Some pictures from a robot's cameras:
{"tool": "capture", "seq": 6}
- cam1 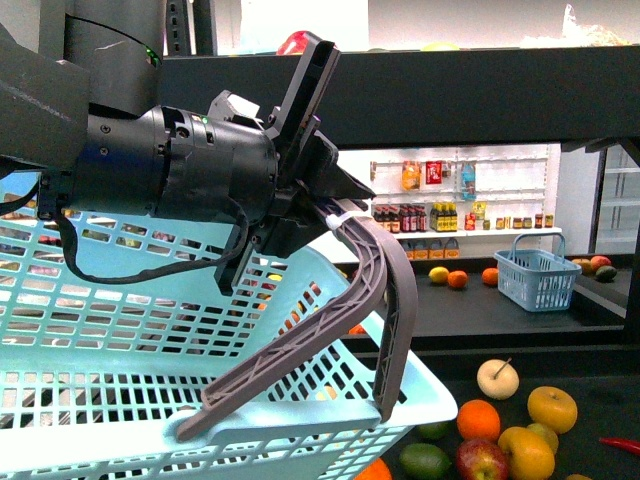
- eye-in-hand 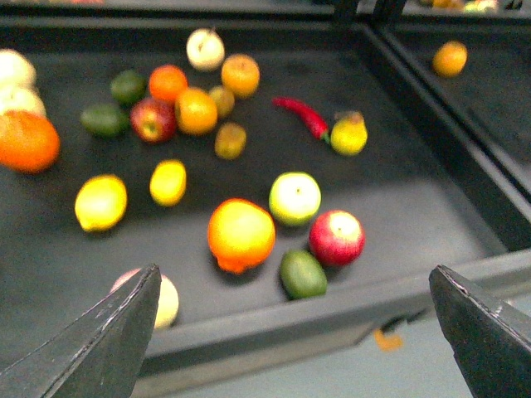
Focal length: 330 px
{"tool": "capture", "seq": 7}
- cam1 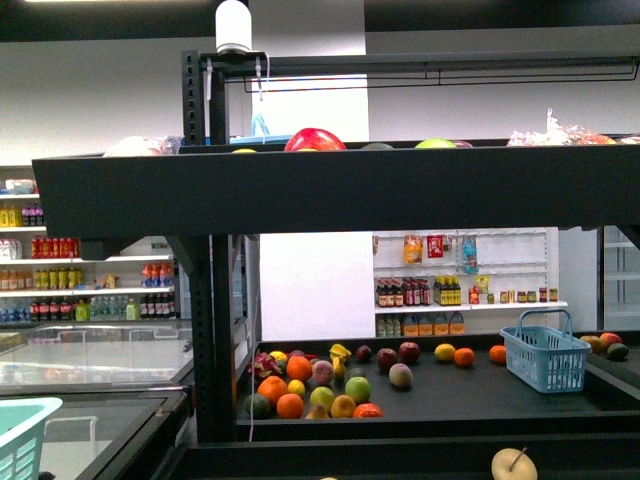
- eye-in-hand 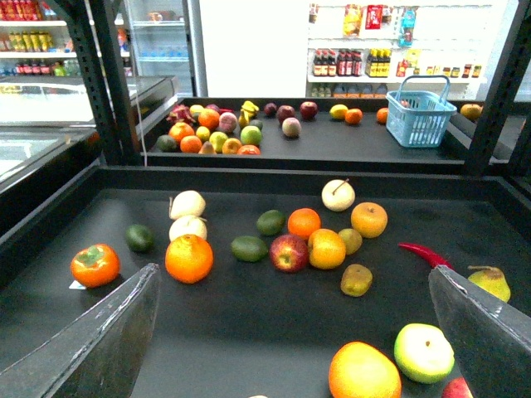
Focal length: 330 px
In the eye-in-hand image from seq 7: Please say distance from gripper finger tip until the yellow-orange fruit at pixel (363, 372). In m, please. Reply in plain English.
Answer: Distance from the fingertips to the yellow-orange fruit at pixel (363, 372): 0.414 meters.
